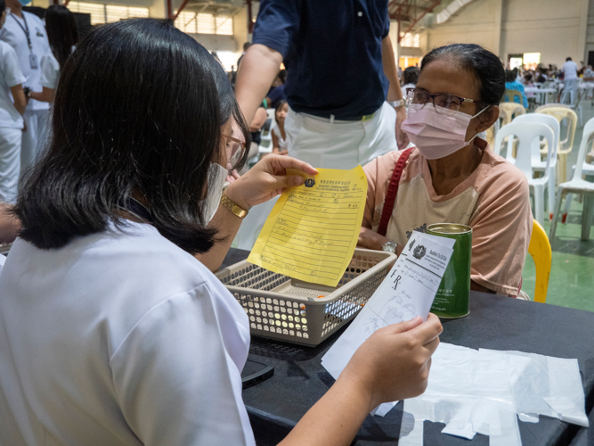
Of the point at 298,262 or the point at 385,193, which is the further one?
the point at 385,193

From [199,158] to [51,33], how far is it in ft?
11.0

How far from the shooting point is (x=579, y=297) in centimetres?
273

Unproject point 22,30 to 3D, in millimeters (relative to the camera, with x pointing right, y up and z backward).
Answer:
(-2022, 1414, -3742)

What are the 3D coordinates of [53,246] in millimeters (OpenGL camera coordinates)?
(-263, -26, -549)

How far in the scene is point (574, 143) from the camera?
826 centimetres

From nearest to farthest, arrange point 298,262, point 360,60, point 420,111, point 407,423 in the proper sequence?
1. point 407,423
2. point 298,262
3. point 420,111
4. point 360,60

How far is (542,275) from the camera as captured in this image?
1479mm

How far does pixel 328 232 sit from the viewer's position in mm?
957

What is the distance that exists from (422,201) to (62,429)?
115 centimetres

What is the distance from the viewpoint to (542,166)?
4.21 m

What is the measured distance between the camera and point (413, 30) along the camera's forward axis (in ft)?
76.5

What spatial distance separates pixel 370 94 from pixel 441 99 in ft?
1.94

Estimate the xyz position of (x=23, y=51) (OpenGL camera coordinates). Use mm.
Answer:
(-2045, 1282, -3797)

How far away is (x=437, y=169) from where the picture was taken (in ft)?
4.97

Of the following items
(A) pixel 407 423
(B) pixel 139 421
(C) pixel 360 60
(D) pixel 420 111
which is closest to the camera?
(B) pixel 139 421

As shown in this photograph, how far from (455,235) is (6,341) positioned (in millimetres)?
722

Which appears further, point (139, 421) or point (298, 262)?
point (298, 262)

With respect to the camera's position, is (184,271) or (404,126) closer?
(184,271)

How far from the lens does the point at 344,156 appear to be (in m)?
2.14

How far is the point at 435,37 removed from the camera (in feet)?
71.4

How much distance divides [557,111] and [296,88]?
13.8ft

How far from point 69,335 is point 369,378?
355mm
